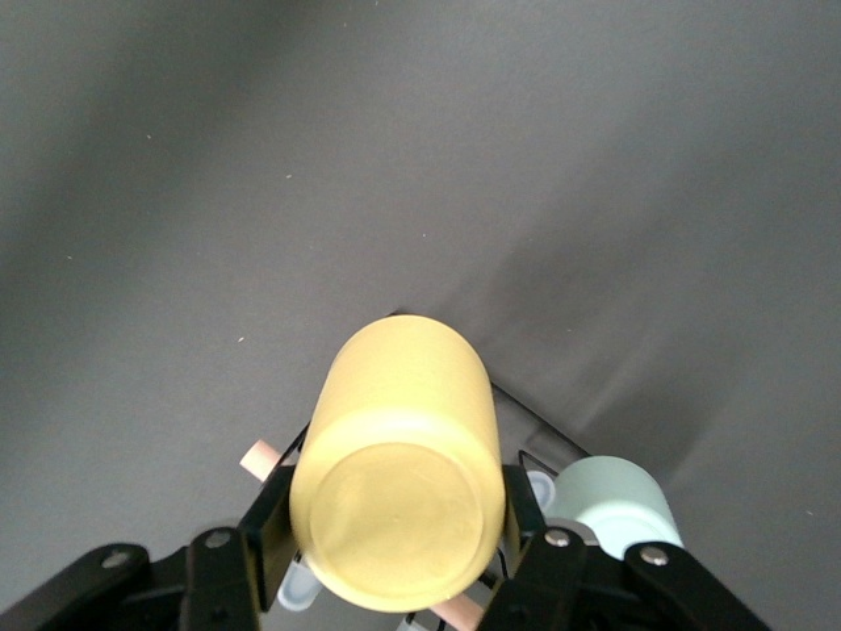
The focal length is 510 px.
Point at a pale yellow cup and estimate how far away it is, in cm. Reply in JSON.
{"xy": [394, 468], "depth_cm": 12.4}
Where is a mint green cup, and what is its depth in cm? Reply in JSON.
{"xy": [613, 501], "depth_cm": 24.9}
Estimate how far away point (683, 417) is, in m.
0.387
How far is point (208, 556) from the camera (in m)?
0.107
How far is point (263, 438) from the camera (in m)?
0.400
